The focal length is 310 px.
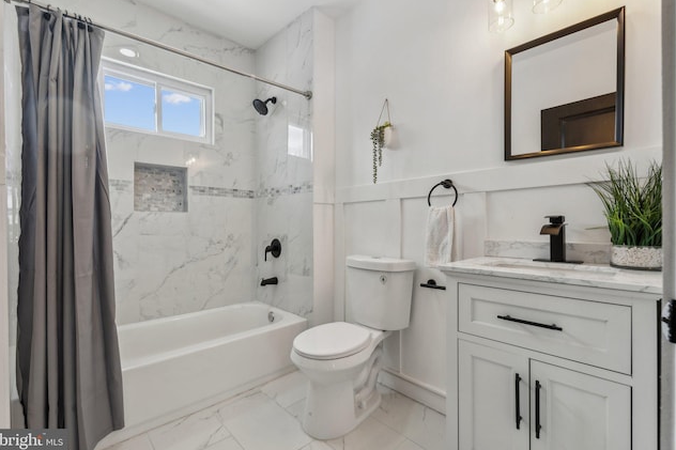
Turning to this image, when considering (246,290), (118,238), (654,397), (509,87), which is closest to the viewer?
(654,397)

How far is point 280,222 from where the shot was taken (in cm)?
263

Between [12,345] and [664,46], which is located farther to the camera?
[12,345]

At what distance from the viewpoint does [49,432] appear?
50.3 inches

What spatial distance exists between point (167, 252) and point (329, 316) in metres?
1.36

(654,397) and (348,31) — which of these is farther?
(348,31)

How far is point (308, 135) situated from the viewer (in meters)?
2.37

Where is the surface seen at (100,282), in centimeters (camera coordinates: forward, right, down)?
(149, -116, 28)

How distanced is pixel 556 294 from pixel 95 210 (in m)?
1.96

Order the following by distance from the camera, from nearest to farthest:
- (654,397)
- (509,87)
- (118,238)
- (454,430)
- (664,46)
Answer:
(664,46) → (654,397) → (454,430) → (509,87) → (118,238)

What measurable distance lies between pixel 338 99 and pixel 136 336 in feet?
7.32

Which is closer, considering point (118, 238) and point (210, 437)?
point (210, 437)

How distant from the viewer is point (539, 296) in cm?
101

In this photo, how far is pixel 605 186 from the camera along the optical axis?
1.26m

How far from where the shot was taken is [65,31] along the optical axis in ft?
4.62

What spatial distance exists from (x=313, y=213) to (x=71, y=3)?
81.8 inches

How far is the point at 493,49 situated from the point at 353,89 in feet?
3.22

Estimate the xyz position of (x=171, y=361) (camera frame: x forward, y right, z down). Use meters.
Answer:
(1.67, -0.90, 0.74)

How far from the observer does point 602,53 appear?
1264 mm

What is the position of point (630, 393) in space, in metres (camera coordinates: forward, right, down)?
(0.85, 0.80, 0.46)

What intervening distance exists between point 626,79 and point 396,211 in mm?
1173

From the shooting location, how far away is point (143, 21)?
227 centimetres

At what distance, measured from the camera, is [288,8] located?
2331mm
